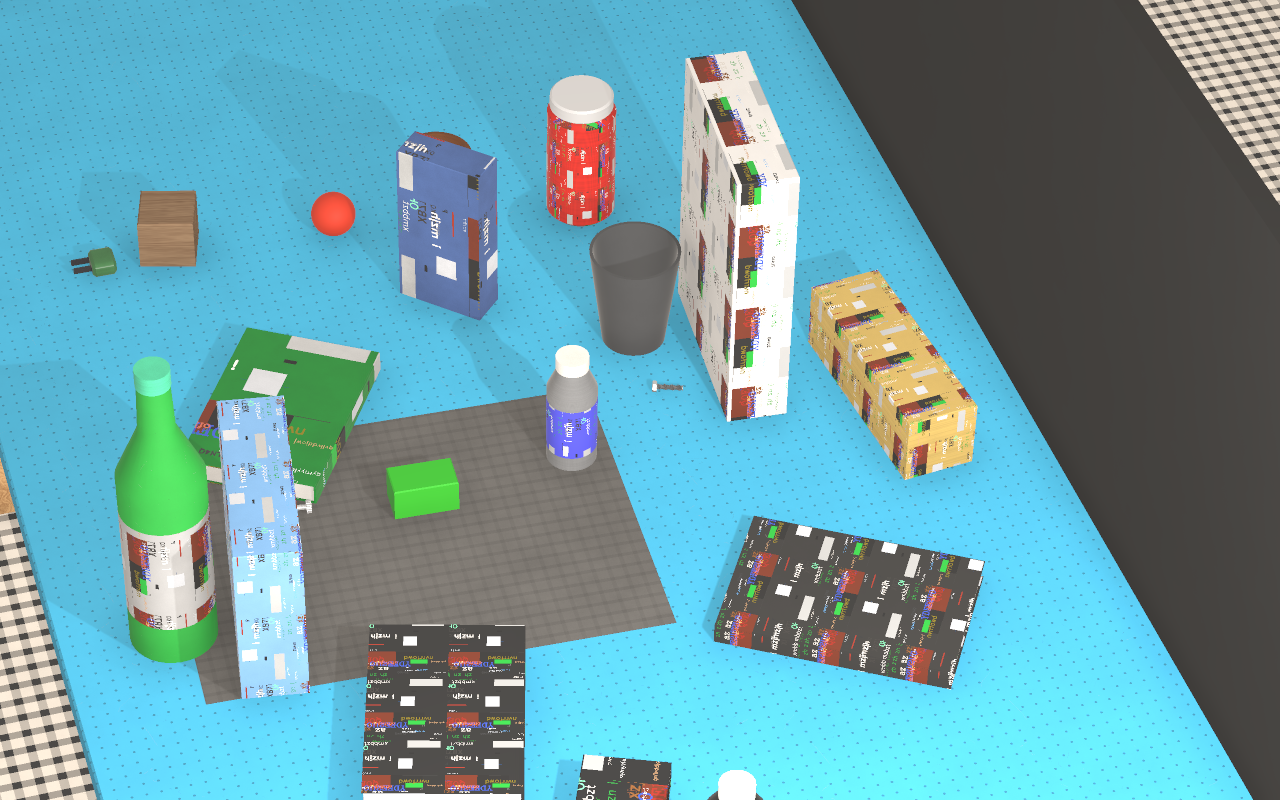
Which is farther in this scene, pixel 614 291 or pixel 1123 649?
pixel 614 291

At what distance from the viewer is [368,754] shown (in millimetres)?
3221

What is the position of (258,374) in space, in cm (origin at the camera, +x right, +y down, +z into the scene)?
(-35.0, -2.3, 358.7)

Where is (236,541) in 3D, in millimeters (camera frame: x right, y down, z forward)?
(-331, 116, 3212)

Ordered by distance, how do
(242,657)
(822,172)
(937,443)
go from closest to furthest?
1. (242,657)
2. (937,443)
3. (822,172)

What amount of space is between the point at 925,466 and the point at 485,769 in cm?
55.3

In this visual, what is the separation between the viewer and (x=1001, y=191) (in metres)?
3.560

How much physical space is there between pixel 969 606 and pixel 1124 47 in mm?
511

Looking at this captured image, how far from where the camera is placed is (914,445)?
11.491ft

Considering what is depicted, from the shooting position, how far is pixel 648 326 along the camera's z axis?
3.622 meters

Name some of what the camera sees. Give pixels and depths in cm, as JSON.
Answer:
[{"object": "bottle", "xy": [165, 528], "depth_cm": 323.4}, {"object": "cube", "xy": [168, 228], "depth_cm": 370.0}]

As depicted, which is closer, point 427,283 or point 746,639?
point 746,639

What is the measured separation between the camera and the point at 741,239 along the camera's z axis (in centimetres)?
344.0

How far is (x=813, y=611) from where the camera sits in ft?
11.065

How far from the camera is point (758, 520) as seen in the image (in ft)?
11.340

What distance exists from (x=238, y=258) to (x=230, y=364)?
18.0cm

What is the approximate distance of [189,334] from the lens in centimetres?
365.9

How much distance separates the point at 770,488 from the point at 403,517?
1.085 ft
